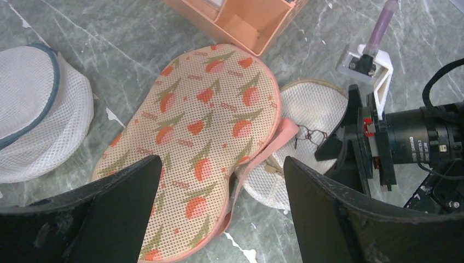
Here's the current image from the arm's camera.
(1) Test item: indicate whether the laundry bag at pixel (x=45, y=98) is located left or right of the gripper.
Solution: Left
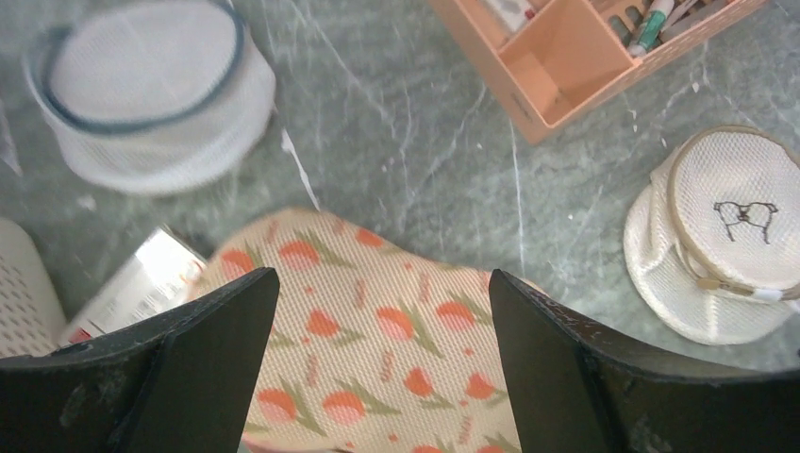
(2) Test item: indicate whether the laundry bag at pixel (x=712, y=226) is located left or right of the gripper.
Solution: Right
